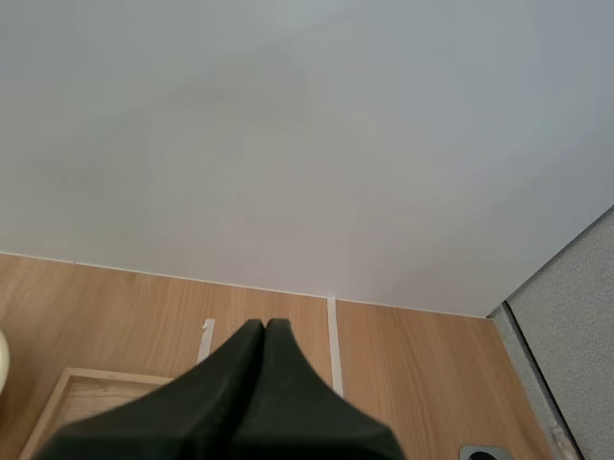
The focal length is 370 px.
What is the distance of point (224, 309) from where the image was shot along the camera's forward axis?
49.1cm

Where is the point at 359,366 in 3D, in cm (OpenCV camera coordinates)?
(6.4, 17.1, 47.7)

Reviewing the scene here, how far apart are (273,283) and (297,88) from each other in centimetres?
28.5

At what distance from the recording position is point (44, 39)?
28.1 centimetres

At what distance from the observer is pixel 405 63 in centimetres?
29.4

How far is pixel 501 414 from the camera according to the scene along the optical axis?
1.554 ft

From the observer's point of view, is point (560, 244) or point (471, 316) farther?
point (471, 316)

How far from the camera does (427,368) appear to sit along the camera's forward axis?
1.636 feet

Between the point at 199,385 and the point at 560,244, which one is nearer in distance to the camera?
the point at 199,385

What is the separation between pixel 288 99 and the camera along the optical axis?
317 millimetres

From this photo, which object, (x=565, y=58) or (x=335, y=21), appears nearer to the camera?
(x=335, y=21)

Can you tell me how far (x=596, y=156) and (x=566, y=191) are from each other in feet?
0.151

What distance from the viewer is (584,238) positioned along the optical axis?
44.7 centimetres

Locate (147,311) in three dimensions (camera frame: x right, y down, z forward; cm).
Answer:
(-20.2, 9.7, 46.2)

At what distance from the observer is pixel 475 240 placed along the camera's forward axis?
45.5 cm

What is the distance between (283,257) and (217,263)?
88 mm

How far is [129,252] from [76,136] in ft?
0.560

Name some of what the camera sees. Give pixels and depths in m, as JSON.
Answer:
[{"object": "grey partition", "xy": [576, 355], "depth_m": 0.445}]
